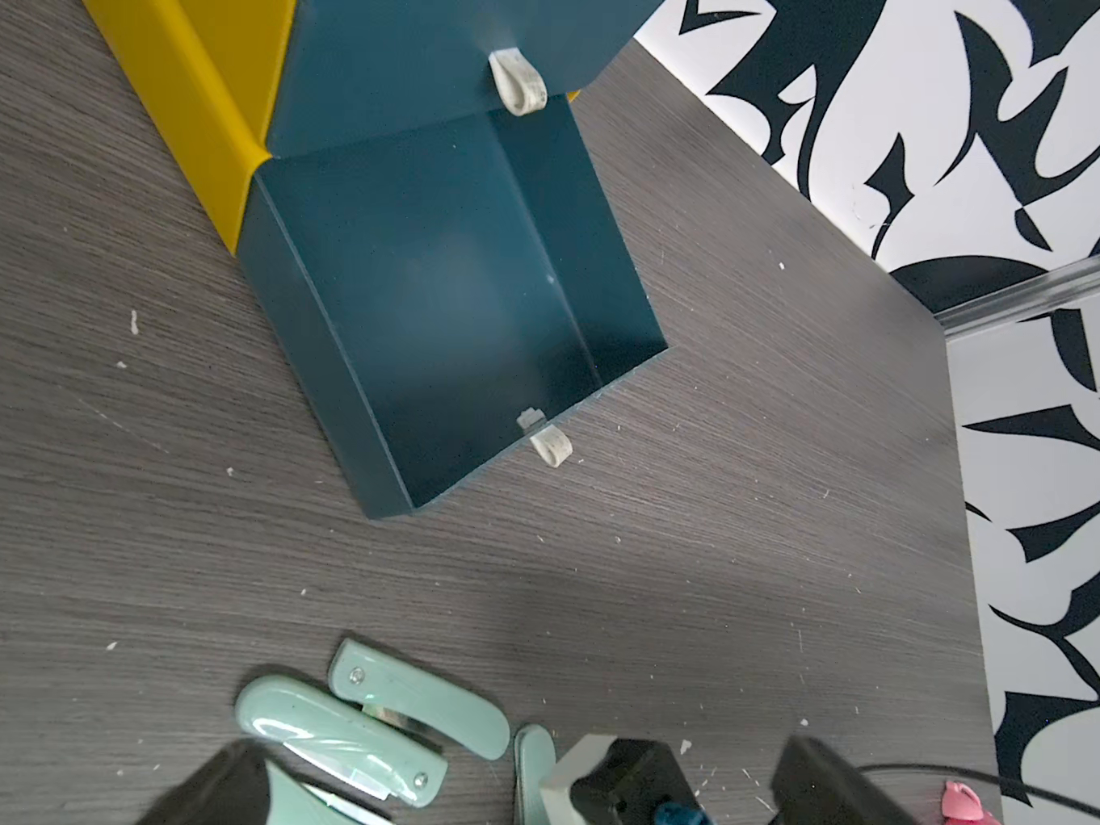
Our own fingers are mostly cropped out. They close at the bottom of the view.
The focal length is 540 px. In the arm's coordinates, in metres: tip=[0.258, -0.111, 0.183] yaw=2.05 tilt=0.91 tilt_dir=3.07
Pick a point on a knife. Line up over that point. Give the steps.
Knife: pixel (286, 711)
Spot straight below the gripper: (295, 689)
Gap right in the image: about -0.003 m
Gap up in the image: about -0.008 m
Image right, in the arm's axes = (cos(yaw), sin(yaw)) = (cos(2.05), sin(2.05)) = (-0.461, 0.887)
Image up, in the arm's axes = (-sin(yaw), cos(yaw)) = (-0.887, -0.461)
Move = gap right * image right + gap up * image up = -0.003 * (-0.461, 0.887) + (-0.008) * (-0.887, -0.461) = (0.008, 0.001) m
Goal = tip + move = (0.258, -0.111) + (0.008, 0.001) = (0.266, -0.110) m
Distance to move = sqrt(0.008^2 + 0.001^2) = 0.008 m
Lined up already (within 0.02 m)? 0.008 < 0.02, so yes
